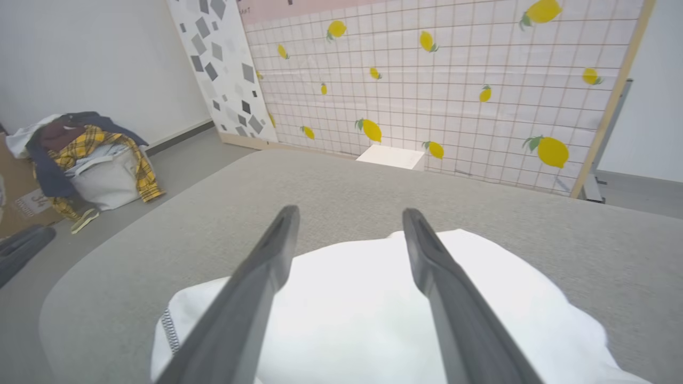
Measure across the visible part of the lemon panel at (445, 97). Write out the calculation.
Real span ≈ 121.5 cm
Edges: (264, 97), (608, 97)
Apparent span = 608 - 264 = 344 px
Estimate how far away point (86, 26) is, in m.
1.319
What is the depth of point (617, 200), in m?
0.824
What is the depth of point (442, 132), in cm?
89.4
